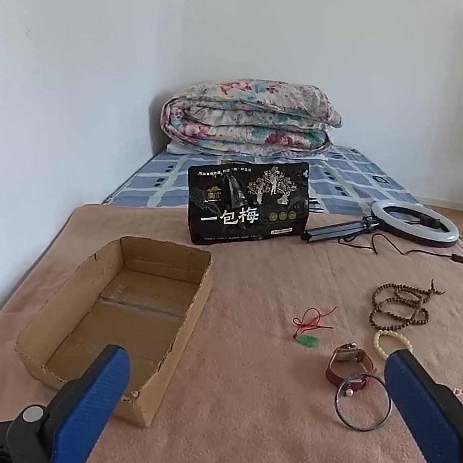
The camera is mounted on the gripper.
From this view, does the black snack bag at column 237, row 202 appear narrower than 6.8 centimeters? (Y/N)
N
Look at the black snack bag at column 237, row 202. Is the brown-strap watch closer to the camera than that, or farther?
closer
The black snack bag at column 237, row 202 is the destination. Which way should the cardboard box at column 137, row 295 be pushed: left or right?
right
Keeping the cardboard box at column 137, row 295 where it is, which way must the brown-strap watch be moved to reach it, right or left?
left
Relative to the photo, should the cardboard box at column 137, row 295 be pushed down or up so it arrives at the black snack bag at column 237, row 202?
up
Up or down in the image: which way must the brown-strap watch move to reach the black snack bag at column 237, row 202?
up
